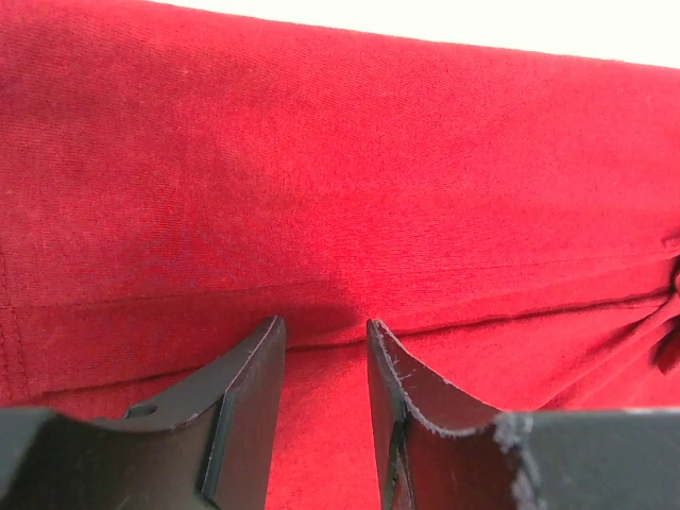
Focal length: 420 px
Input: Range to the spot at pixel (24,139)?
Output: 10.7 cm.
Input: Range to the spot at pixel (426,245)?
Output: 16.8 cm.
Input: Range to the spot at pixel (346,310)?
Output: 16.0 cm.
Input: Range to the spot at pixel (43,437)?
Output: 3.3 cm.
